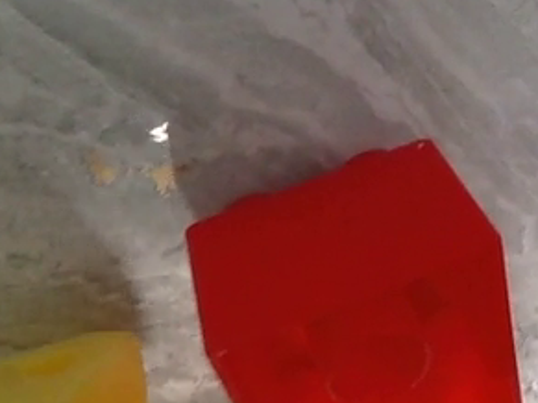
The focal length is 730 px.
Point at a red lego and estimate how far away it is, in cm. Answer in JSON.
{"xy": [366, 366], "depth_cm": 8.2}
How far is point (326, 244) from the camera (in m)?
0.083
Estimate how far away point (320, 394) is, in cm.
8.2
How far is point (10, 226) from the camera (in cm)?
8.3
